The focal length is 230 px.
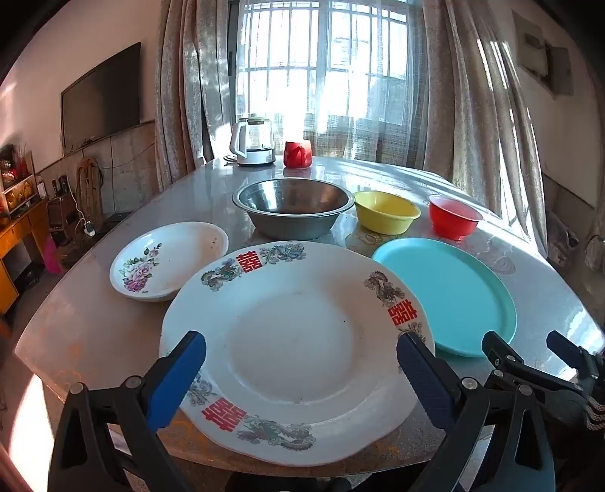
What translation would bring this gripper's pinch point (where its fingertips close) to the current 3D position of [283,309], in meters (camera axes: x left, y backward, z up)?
(0.015, -0.072, -0.005)

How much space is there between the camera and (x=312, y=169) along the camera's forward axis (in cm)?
68.2

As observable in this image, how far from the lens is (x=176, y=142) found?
3.344 ft

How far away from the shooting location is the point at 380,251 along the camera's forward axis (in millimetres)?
279

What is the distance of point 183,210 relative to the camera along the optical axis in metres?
0.41

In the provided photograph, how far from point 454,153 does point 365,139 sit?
18.82 inches

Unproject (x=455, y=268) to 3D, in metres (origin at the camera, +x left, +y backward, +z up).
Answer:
(-0.216, -0.273, -0.006)

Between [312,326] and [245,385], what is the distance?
0.245ft

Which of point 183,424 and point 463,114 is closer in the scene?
point 183,424

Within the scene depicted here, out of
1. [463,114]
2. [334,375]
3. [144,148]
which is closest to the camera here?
[334,375]

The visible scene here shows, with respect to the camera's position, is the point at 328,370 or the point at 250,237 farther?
the point at 250,237

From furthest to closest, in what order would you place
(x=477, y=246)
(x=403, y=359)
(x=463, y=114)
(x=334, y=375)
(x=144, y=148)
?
(x=144, y=148) > (x=463, y=114) > (x=477, y=246) > (x=334, y=375) > (x=403, y=359)

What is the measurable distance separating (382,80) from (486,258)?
1120 mm

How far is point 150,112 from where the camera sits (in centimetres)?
96.5

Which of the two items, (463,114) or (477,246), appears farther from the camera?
(463,114)

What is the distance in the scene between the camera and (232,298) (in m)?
0.20

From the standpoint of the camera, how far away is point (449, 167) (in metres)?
0.94

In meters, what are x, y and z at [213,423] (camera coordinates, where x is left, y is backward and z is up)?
(0.046, -0.095, -0.084)

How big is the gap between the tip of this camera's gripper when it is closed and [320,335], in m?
0.06

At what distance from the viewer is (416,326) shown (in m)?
0.15

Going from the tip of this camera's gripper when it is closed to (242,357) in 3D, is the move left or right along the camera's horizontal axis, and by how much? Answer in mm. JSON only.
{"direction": "left", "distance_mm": 43}

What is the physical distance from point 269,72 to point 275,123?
32.5cm

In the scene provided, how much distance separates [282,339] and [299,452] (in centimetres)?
9.7

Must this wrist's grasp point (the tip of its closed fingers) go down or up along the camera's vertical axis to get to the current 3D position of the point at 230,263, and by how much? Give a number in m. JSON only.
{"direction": "up", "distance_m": 0.035}

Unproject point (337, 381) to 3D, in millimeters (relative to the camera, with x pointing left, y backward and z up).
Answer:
(-26, -148, -82)

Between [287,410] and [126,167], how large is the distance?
5.751ft

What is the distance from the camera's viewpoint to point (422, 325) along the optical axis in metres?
0.15
